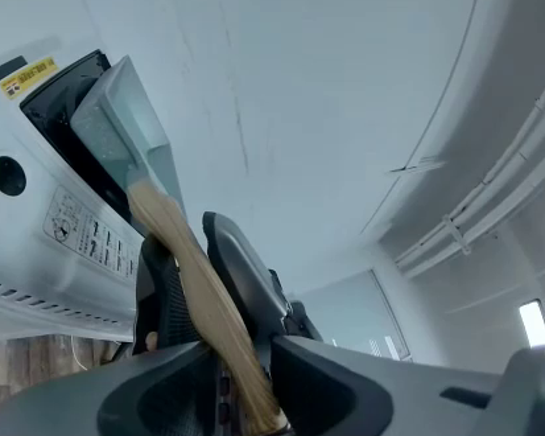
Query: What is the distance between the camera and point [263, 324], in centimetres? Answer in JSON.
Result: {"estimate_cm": 9.9}
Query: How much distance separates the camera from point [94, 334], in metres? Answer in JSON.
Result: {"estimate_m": 0.149}
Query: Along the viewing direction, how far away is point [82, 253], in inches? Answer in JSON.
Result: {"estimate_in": 3.7}
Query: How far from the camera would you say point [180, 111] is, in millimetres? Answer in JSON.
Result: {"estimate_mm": 549}
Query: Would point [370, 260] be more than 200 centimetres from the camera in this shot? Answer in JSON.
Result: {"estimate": true}
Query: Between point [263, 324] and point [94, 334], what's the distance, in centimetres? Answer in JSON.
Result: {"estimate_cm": 21.6}
